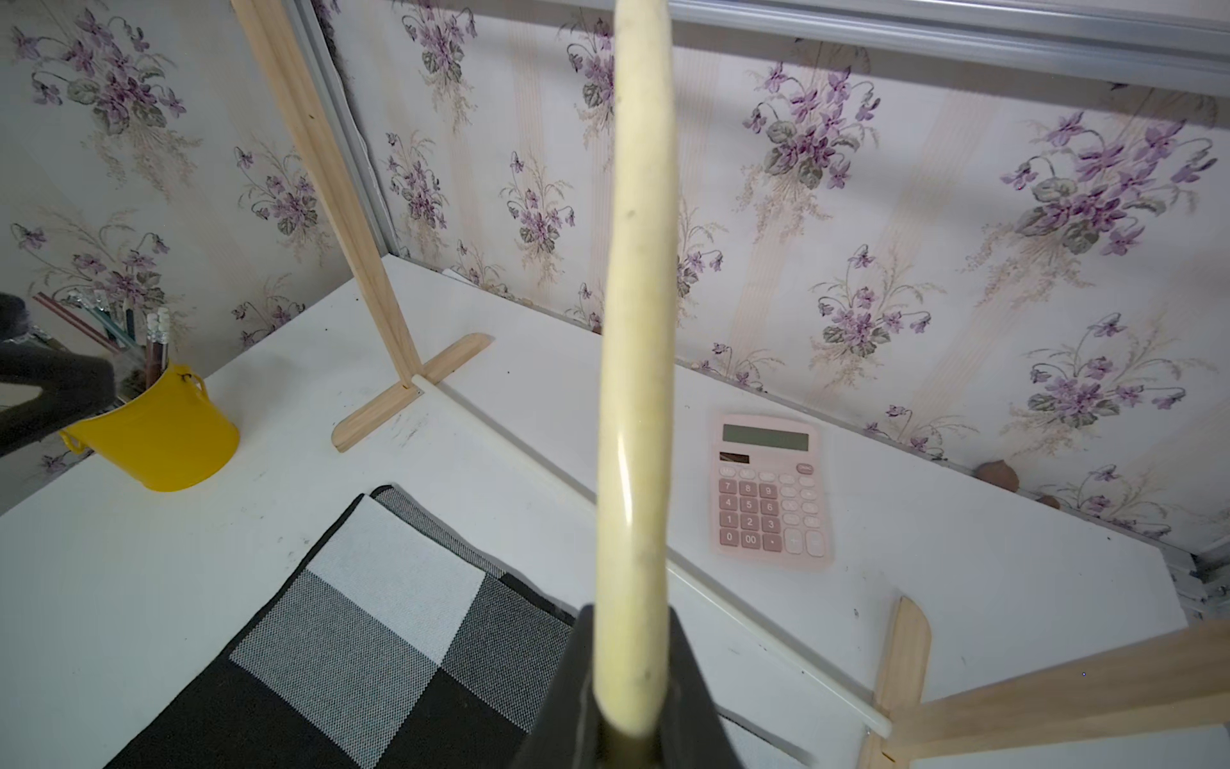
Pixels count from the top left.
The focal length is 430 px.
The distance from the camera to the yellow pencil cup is 43 cm.
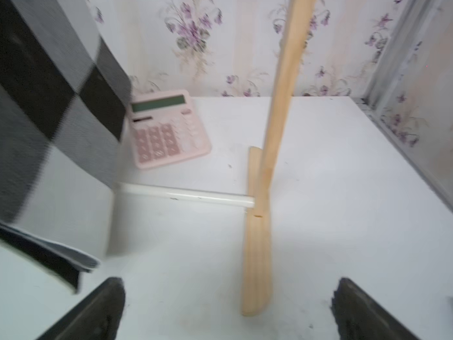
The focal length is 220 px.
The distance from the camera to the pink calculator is 36 cm.
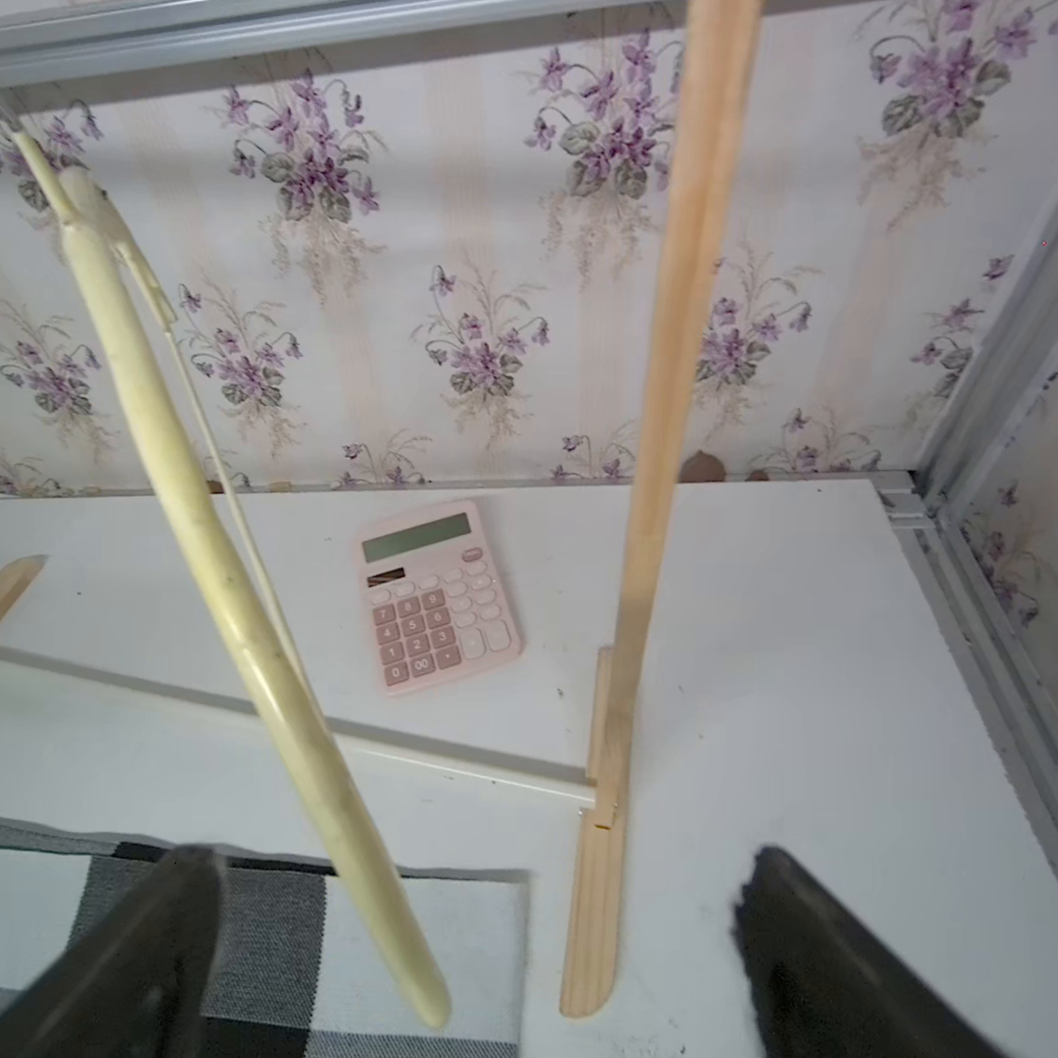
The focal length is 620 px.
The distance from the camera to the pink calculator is 53 cm.
